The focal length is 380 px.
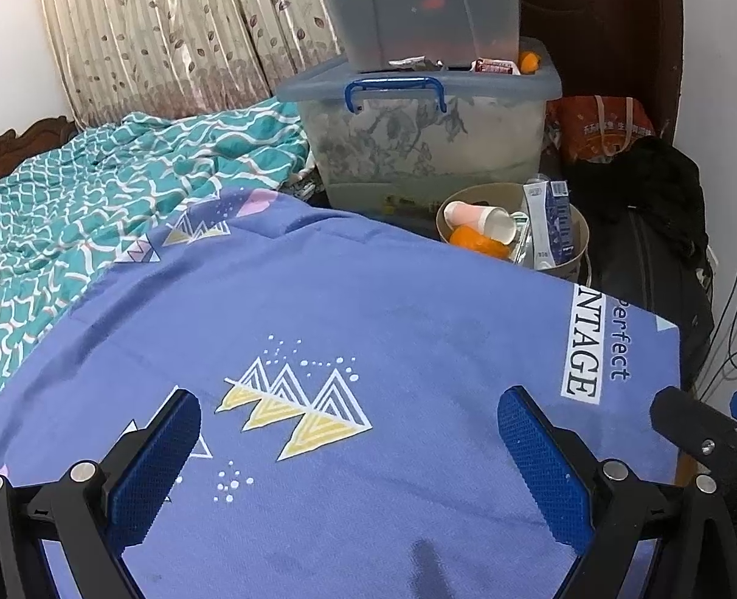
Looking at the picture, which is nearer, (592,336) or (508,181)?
(592,336)

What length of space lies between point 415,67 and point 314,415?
1.544 ft

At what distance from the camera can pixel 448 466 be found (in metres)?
0.246

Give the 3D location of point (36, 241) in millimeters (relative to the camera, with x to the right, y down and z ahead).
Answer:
(-1096, -188, 856)

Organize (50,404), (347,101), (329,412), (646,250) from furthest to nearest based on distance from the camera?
(646,250) → (347,101) → (50,404) → (329,412)

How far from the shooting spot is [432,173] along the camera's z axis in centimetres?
57.7

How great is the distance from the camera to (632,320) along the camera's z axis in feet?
0.990

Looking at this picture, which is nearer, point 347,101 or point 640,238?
point 347,101

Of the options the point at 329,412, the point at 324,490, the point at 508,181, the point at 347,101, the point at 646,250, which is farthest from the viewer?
the point at 646,250

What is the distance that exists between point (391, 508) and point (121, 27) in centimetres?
201.5

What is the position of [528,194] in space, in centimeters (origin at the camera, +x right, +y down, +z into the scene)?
(20.8, -13.3, 43.6)

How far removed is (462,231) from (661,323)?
277mm

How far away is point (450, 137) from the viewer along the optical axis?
1.695 feet

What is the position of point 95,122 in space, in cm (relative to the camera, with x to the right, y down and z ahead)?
(-163.6, -106.8, 161.5)

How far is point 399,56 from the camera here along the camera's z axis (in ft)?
1.693

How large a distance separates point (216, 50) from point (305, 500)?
1552 millimetres

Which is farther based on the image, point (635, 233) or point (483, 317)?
point (635, 233)

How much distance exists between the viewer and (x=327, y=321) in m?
0.374

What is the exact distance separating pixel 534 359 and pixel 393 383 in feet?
0.409

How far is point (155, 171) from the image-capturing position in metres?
0.904

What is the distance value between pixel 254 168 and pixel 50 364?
521 mm

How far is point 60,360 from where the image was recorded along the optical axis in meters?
0.381

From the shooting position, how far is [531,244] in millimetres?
452
